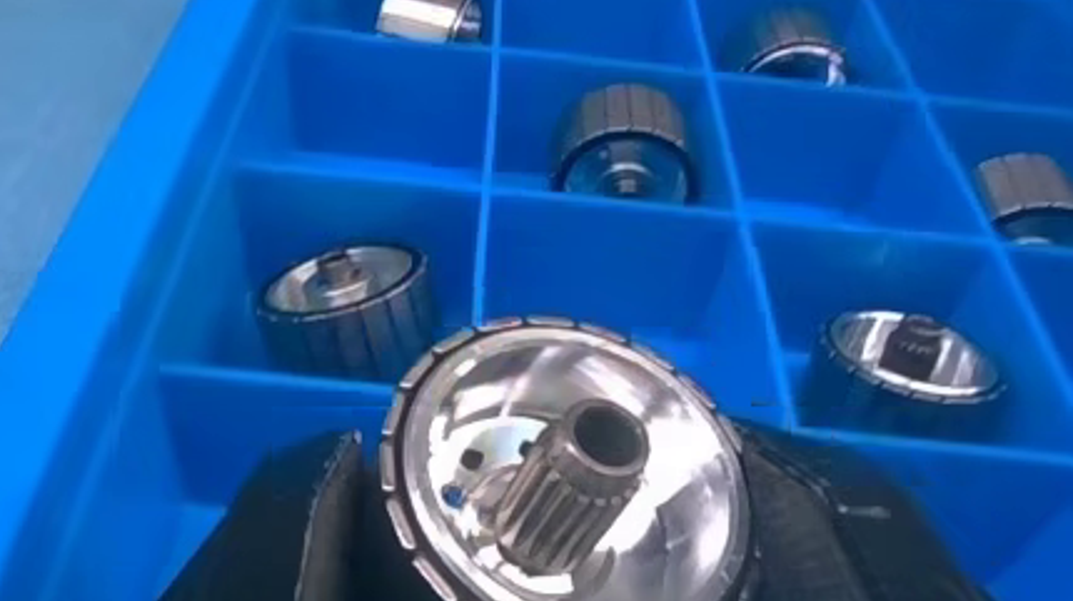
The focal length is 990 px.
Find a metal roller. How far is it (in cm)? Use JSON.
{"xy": [350, 315], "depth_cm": 17.1}
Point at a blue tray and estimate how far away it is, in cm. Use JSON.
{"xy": [285, 130], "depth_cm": 23.1}
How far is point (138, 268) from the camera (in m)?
0.138
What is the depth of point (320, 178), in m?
0.183
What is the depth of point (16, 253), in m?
0.211
